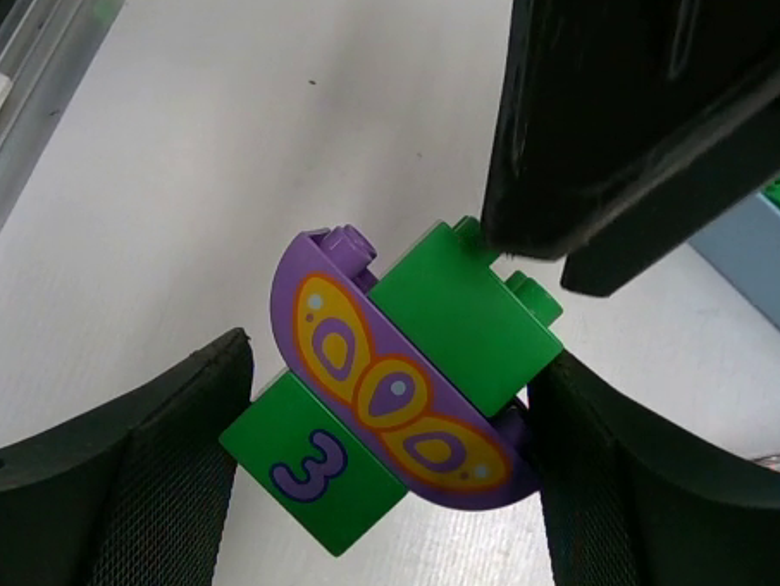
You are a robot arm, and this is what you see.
Q: What is the length of the green plastic brick @ <334, 492> at its widest or tallest, whichever is longer?
A: 3.1 cm.
Q: Where along the depth axis is the green plastic brick @ <334, 492>, counting from the camera?
A: 12.2 cm.
